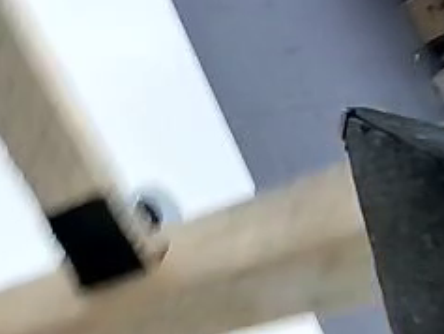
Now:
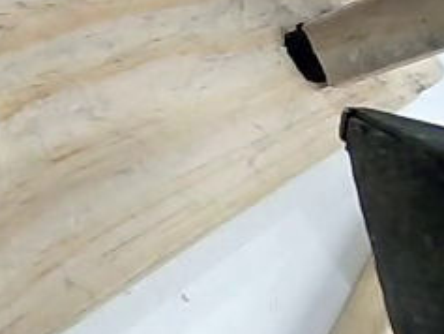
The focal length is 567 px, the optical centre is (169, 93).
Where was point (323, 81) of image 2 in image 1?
out of view
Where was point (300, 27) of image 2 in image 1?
out of view
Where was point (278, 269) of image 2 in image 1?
out of view
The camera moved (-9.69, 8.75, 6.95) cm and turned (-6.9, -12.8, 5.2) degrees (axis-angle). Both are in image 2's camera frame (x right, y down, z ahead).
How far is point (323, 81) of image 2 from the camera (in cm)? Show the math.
Match in image 1: out of view, so can't triangulate
Estimated depth ≈ 15.4 cm
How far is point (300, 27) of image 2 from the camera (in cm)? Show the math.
Match in image 1: out of view, so can't triangulate
Estimated depth ≈ 15.7 cm
